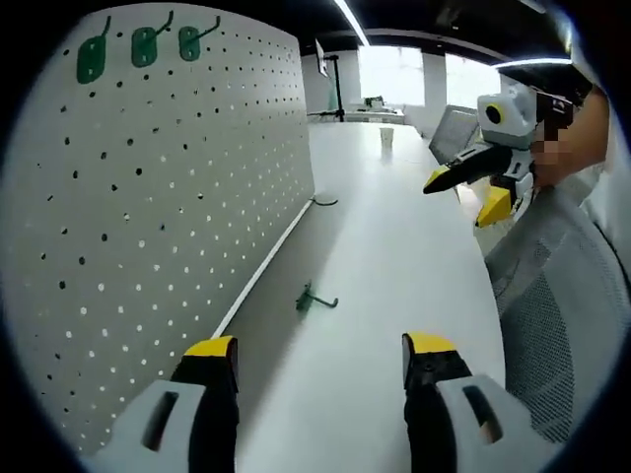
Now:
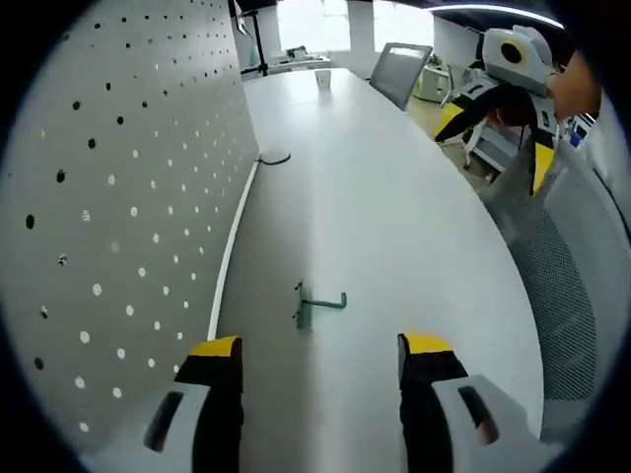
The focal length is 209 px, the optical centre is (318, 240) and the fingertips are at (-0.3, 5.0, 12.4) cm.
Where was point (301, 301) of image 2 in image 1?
[305, 294]
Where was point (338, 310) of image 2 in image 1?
[329, 308]
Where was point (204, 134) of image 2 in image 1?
[262, 161]
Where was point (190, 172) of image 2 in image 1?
[245, 187]
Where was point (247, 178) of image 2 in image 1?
[299, 212]
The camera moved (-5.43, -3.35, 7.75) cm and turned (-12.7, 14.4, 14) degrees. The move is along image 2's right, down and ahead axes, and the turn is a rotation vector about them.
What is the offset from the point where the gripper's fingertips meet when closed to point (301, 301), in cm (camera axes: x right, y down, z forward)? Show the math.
Same point in image 1: (305, 294)
Lens distortion: small
Without the rotation = (305, 294) rotated by (12.7, -14.4, -14) degrees = (260, 256)
Parallax in y = 256 - 301 = -45 px
Pixels from centre = 256 - 240 = 16 px
Depth = (focal length × move down - pixels from centre × move ahead) / parallax = (209 × (-3.35) - 16 × 7.75) / (-45) = (-700.15 - 124) / (-45) = -824.15 / (-45) = 18.3 cm
Right of the camera ≈ -1.5 cm
Down from the camera ≈ 5.5 cm
From the fingertips = (right, down, depth) - fingertips = (-1.5, 5.5, 18.3) - (-0.3, 5.0, 12.4) = (-1.2, 0.5, 5.9) cm
If I closed now, would that point be between the fingertips? no
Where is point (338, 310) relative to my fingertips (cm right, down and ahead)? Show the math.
Same point in image 1: (329, 308)
Lens distortion: small
Without the rotation = (329, 308) rotated by (12.7, -14.4, -14) degrees = (287, 262)
Parallax in x = 287 - 338 = -51 px
Pixels from centre = 287 - 318 = -31 px
Depth = (focal length × move right - pixels from centre × move ahead) / parallax = (209 × (-5.43) - (-31) × 7.75) / (-51) = (-1134.87 - (-240.25)) / (-51) = -894.62 / (-51) = 17.5 cm
Right of the camera ≈ 1.8 cm
Down from the camera ≈ 6.1 cm
From the fingertips = (right, down, depth) - fingertips = (1.8, 6.1, 17.5) - (-0.3, 5.0, 12.4) = (2.1, 1.1, 5.1) cm
If I closed now, would that point be between the fingertips? no
